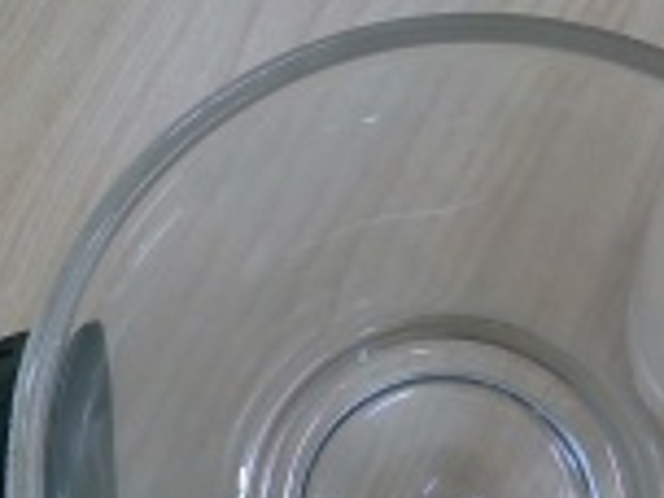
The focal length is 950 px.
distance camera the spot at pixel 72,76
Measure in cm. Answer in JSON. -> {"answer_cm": 23.3}
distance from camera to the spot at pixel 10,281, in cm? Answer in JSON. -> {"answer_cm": 21.5}
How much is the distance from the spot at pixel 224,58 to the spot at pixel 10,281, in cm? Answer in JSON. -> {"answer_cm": 7.1}
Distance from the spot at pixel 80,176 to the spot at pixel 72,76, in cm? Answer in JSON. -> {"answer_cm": 2.7}
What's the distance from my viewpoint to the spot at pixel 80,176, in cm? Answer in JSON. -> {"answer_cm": 22.3}
